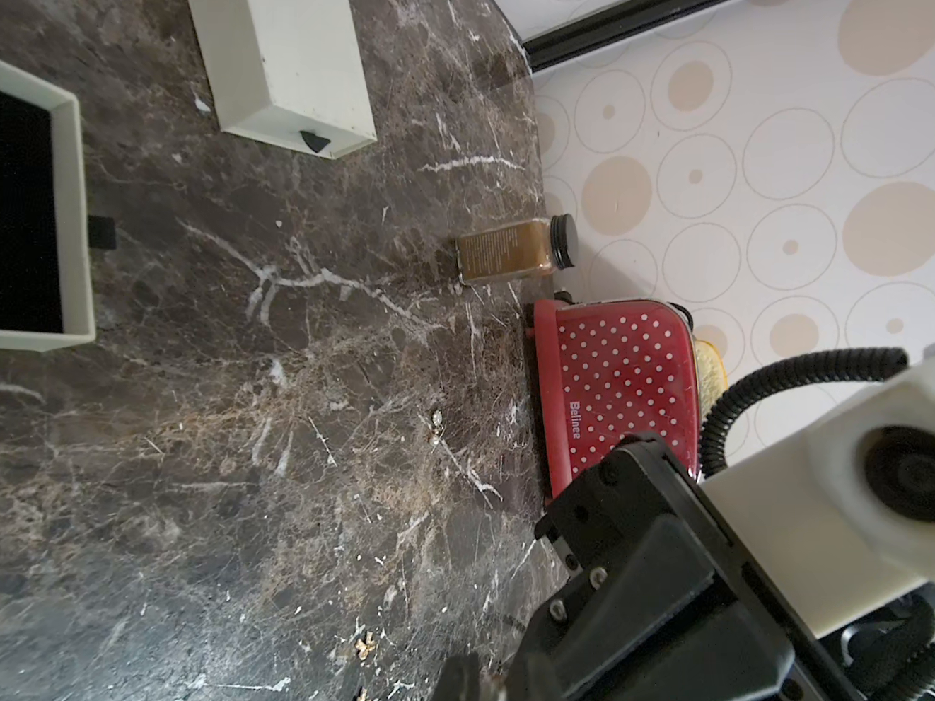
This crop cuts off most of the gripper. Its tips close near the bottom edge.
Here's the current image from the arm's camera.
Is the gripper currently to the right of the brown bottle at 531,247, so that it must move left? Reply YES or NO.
NO.
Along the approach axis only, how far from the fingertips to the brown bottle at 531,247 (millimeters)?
362
